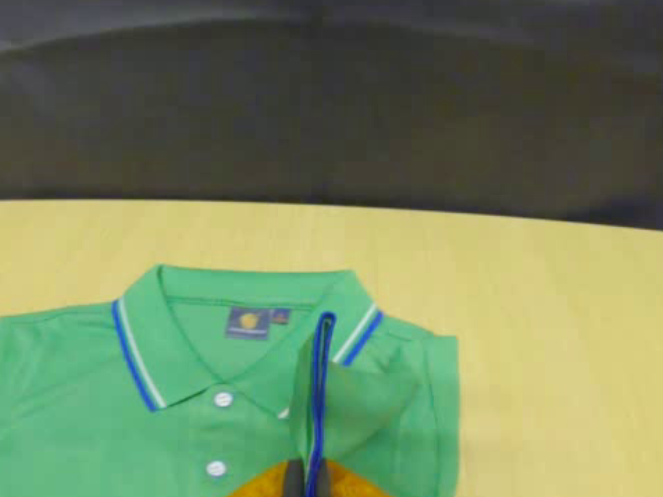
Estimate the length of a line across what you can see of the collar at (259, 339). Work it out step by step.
Physical size ≈ 15.9 cm
Edges: (118, 336), (366, 342)
Size in pixels = sqrt((366 - 118)^2 + (342 - 336)^2) = 248 px
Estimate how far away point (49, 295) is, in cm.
30.2
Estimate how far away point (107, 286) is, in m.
0.31
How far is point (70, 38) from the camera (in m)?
0.29
